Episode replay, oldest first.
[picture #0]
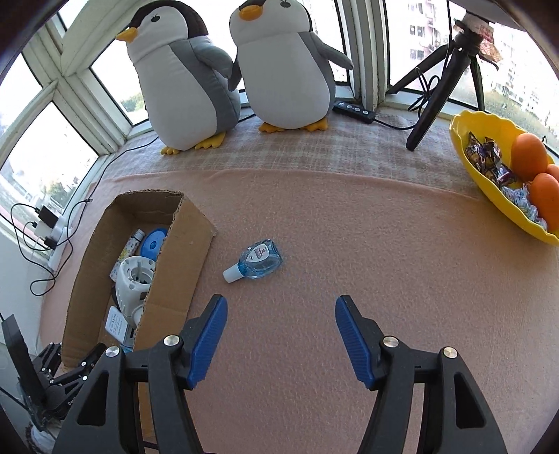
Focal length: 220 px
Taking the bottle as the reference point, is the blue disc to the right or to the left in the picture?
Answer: left
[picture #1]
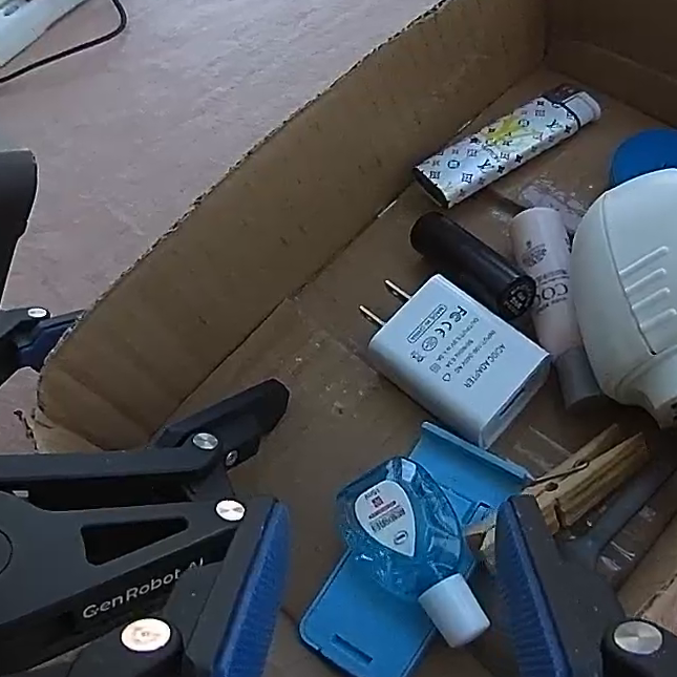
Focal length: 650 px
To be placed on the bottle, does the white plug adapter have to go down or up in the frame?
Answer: down
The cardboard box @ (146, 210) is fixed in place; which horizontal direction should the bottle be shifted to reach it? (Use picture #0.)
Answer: left
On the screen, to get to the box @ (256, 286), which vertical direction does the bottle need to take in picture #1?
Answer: up
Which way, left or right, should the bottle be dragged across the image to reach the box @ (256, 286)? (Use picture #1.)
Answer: left
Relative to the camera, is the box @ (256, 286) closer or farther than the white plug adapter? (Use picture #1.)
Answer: farther
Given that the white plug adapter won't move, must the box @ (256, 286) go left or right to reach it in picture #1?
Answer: right
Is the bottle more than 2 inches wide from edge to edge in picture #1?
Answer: no
